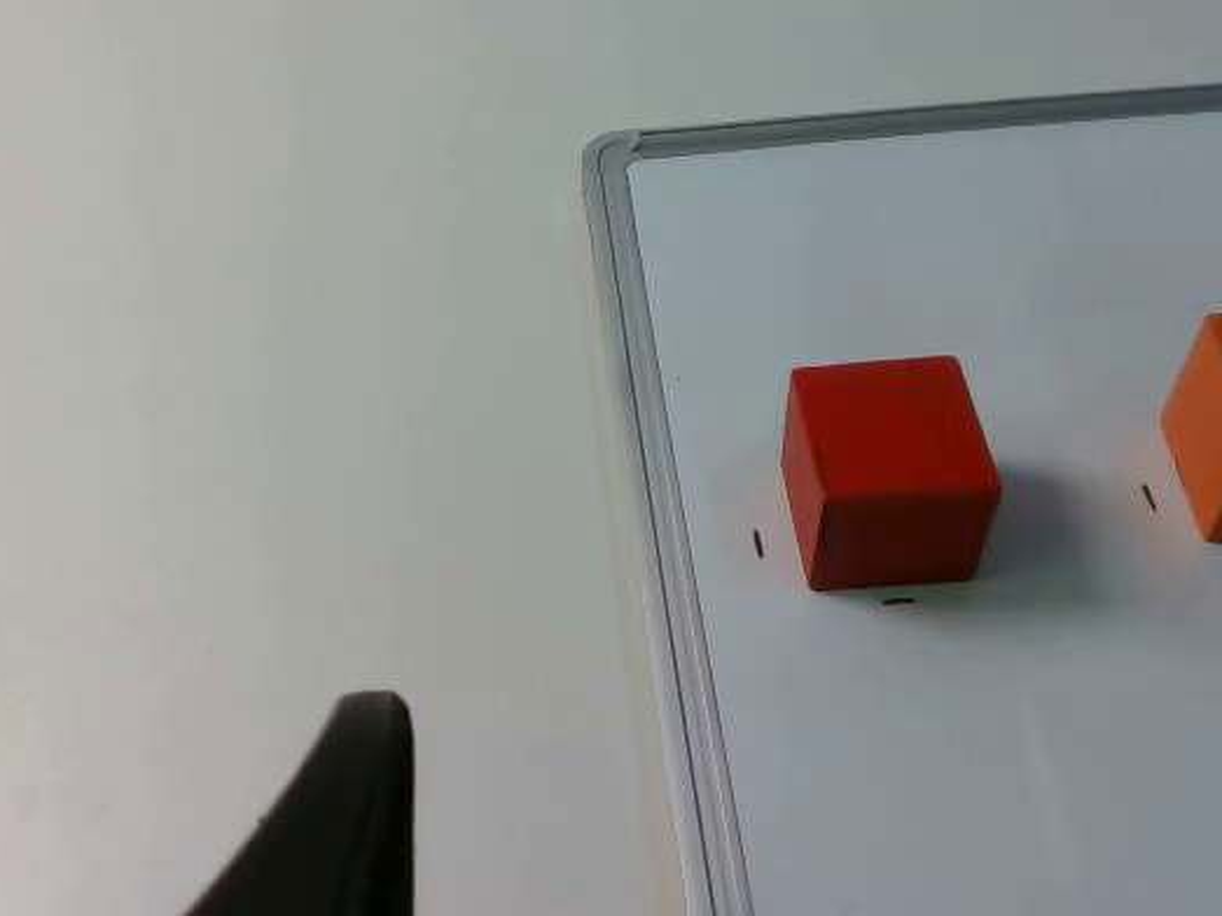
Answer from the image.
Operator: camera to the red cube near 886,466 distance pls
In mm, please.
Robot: 410 mm
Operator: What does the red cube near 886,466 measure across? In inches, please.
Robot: 2.5 in
